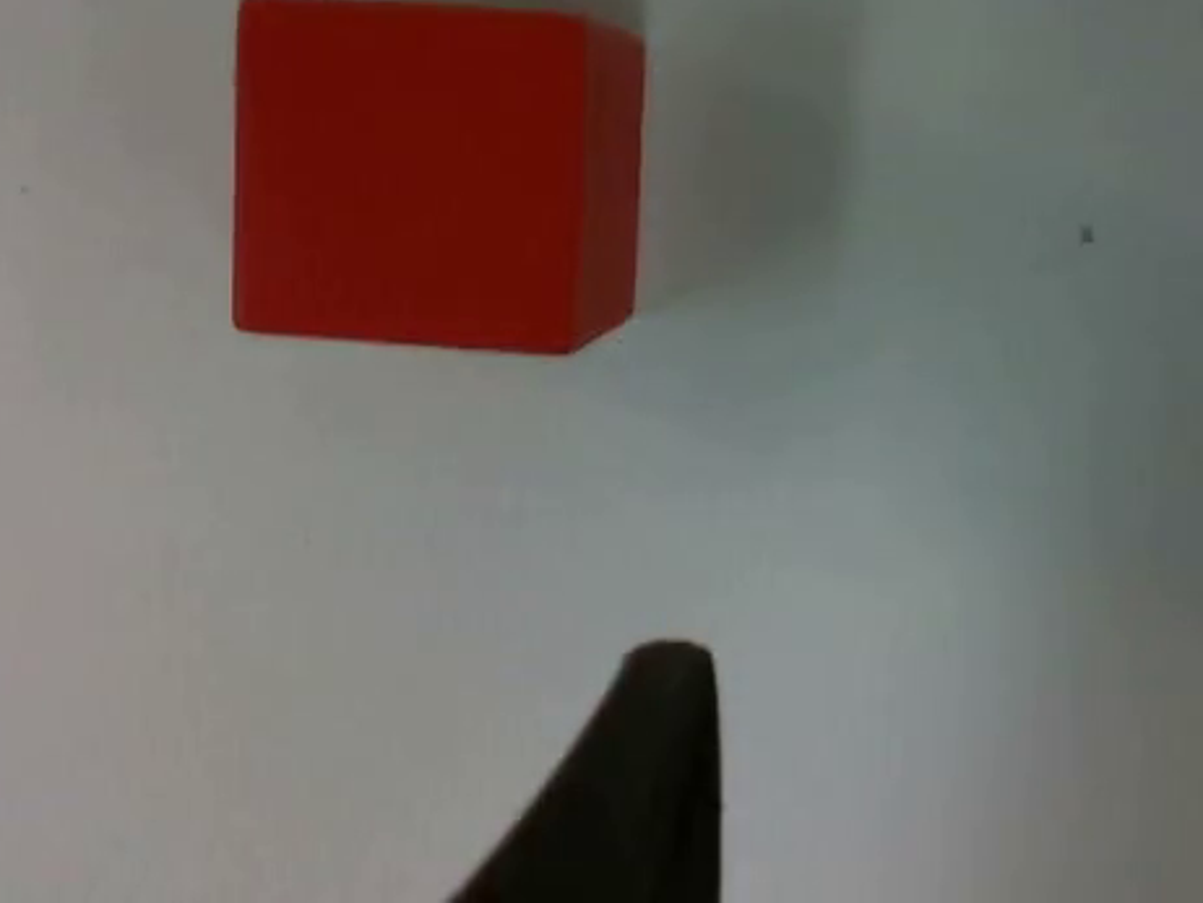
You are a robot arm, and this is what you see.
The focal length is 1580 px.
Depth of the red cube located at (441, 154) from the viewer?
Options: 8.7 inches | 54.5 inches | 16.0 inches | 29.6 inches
8.7 inches
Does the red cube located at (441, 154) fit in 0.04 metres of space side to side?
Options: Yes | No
No
